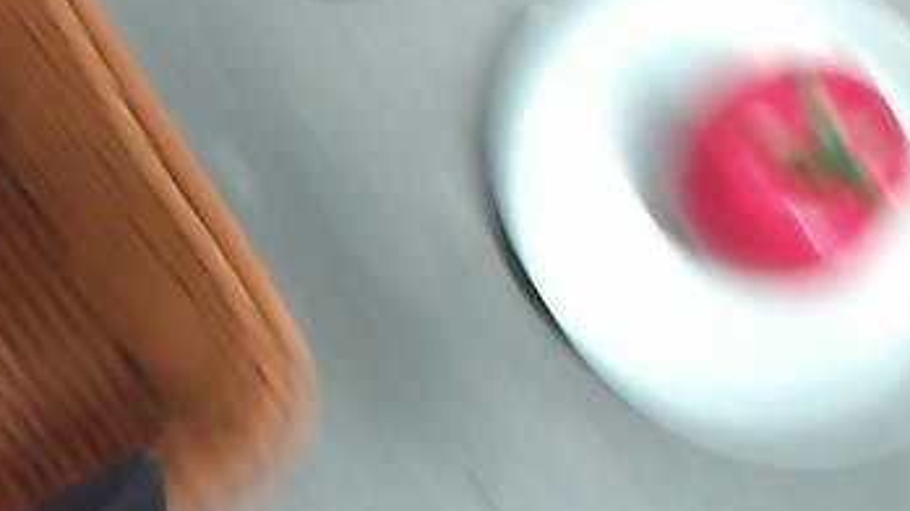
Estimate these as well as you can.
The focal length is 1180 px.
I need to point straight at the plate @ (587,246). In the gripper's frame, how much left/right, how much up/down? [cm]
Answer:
left by 0.7 / down by 8.7
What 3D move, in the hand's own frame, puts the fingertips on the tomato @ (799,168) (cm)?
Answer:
right by 6.0 / down by 5.2 / forward by 24.8
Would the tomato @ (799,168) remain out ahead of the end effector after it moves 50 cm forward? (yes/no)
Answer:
no
